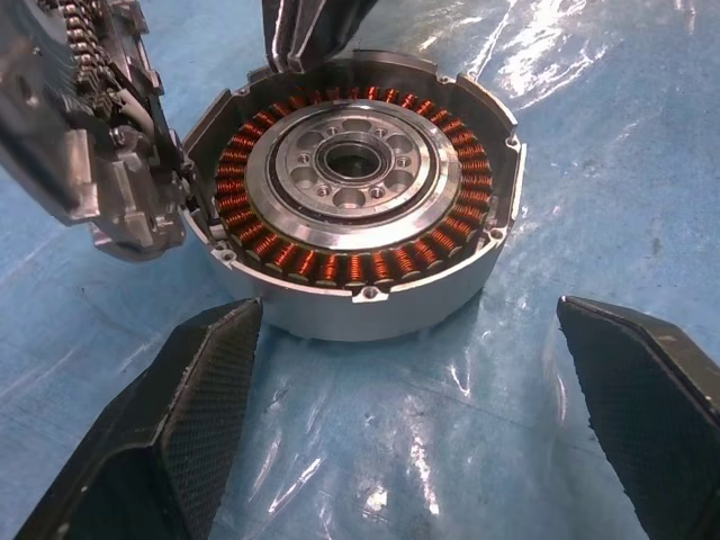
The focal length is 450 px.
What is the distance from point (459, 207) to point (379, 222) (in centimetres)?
2.2

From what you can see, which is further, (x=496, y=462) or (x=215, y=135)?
(x=215, y=135)

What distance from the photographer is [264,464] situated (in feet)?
0.348

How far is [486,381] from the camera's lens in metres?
0.117

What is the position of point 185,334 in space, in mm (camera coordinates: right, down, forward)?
(-30, 10, 75)

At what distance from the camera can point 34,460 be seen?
0.350 ft

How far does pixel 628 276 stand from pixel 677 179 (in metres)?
0.053

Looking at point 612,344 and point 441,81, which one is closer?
point 612,344

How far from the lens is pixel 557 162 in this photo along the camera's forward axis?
0.531ft

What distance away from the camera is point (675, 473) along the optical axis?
0.064m

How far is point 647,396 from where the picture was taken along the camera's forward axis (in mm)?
71

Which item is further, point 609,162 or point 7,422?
point 609,162

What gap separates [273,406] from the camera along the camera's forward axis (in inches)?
4.48

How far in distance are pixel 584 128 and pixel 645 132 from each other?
0.078ft

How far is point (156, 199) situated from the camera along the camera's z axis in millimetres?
88

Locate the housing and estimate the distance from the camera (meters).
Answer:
(353, 190), 0.117 meters

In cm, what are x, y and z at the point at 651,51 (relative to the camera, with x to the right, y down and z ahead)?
(13.7, -10.6, 20.5)
